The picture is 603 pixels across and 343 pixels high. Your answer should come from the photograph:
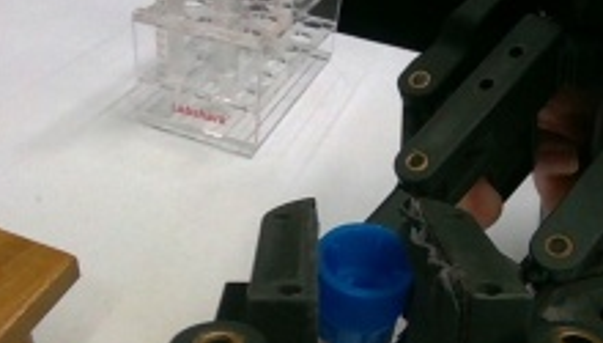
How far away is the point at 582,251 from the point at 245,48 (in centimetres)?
26.0

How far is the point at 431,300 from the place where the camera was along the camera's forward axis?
0.08 meters

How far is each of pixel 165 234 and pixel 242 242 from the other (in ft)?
0.13

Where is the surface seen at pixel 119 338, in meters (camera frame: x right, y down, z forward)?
(-0.078, 0.072, 0.249)

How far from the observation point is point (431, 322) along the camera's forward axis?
0.258ft

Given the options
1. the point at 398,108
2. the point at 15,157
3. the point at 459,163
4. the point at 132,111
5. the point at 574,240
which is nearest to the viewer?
the point at 574,240

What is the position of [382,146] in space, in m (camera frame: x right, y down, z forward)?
(0.053, -0.016, 0.396)

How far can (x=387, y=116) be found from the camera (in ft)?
1.41

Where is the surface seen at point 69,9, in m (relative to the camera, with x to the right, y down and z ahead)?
(-0.192, -0.133, 0.509)

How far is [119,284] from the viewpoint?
10.82 inches

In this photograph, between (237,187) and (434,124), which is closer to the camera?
(434,124)

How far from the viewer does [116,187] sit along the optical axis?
0.33 metres

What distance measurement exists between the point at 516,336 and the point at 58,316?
0.765ft

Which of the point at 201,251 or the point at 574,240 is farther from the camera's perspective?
the point at 201,251

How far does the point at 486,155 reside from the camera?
141 mm

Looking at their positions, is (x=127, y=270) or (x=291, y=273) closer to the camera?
(x=291, y=273)

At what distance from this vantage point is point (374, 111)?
1.418 feet

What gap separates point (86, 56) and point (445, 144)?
378 mm

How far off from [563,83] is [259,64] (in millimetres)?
215

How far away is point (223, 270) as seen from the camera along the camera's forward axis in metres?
0.29

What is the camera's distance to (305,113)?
41.9 cm

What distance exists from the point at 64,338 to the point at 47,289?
98 millimetres

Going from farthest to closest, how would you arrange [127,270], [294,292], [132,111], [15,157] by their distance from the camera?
[132,111], [15,157], [127,270], [294,292]
